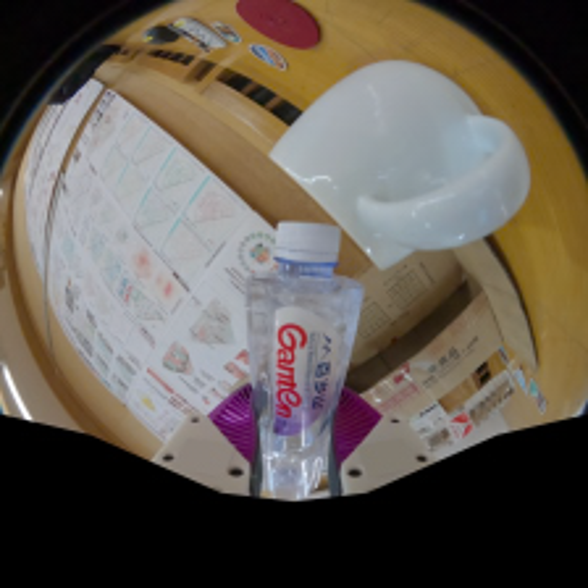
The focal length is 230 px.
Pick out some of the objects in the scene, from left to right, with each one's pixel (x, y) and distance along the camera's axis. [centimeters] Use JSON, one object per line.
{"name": "white printed poster", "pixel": [153, 255], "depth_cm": 47.1}
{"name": "cardboard box", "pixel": [447, 374], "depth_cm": 24.6}

